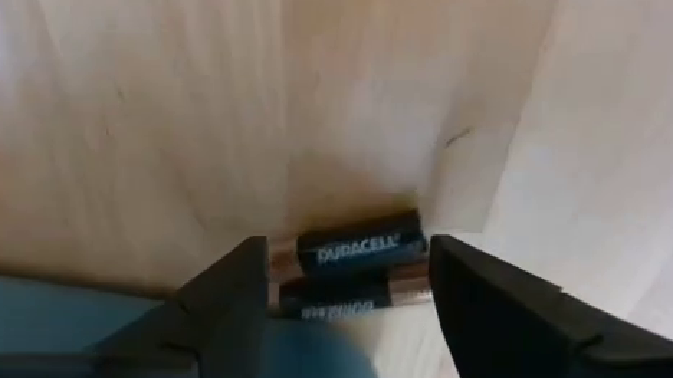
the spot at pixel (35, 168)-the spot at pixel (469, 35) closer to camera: spot at pixel (469, 35)
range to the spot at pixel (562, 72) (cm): 9
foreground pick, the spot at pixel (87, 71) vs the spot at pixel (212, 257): spot at pixel (87, 71)
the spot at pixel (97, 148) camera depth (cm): 10
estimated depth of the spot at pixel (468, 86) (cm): 9
